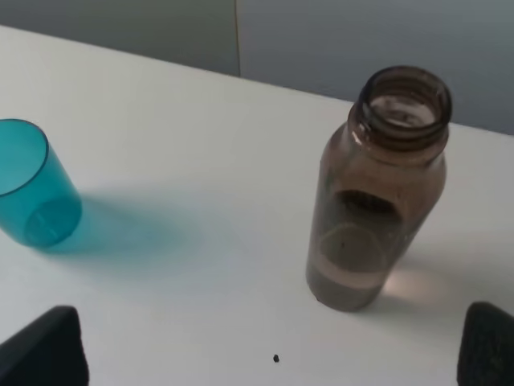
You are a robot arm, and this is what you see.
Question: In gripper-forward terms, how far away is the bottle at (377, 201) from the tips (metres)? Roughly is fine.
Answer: 0.13

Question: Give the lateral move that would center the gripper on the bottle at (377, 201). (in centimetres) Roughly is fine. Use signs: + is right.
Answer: 6

